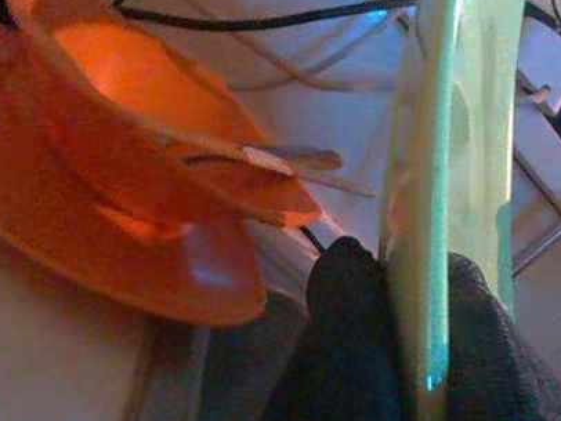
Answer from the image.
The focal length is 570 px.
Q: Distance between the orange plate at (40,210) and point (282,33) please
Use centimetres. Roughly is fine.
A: about 26cm
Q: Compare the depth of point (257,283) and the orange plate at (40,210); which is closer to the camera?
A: the orange plate at (40,210)
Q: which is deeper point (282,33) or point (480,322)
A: point (282,33)
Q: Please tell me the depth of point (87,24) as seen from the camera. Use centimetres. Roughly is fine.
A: about 34cm
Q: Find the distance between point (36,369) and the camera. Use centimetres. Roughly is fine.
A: about 19cm
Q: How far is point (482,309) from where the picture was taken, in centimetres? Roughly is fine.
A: about 7cm
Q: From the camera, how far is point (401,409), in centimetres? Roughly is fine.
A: about 6cm
